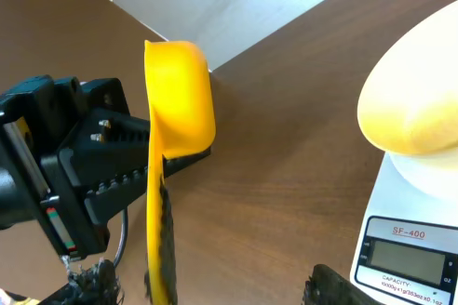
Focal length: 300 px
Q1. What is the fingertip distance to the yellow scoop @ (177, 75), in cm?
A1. 9

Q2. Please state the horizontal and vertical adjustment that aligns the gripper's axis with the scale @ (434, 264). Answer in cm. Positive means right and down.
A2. 14, 7

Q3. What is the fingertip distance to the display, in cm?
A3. 18

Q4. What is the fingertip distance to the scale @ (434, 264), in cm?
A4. 18

